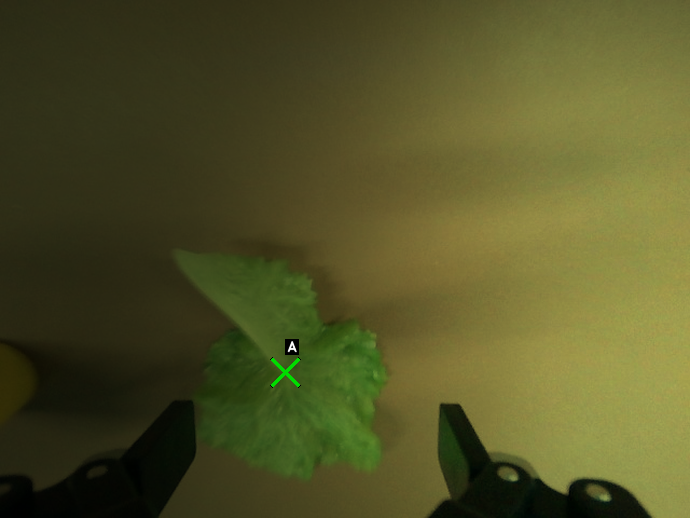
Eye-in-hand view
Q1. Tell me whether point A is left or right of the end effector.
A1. Left.

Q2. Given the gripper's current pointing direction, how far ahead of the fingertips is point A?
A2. 6.3 centimetres.

